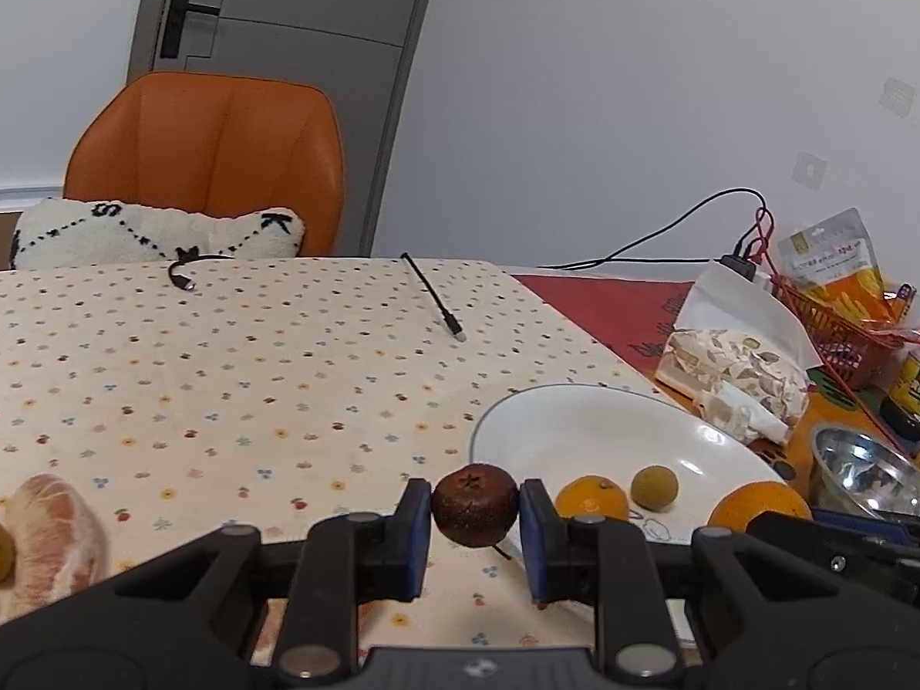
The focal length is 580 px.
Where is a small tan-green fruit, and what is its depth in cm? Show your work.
Pixel: (655, 486)
Endpoints: (647, 509), (662, 465)
Apparent span = √((662 − 647)² + (509 − 465)²) = 46 px
Physical span ≈ 2.7 cm
Depth = focal length × physical span / apparent span = 580 × 2.7 / 46 = 34.0 cm
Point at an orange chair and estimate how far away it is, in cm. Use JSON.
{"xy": [208, 166], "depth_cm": 84.4}
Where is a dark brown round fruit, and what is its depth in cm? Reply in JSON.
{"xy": [474, 505], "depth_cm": 14.1}
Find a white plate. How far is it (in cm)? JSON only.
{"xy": [563, 421], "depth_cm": 35.4}
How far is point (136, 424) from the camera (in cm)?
28.1
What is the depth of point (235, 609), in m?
0.075
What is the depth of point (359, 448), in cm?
32.2
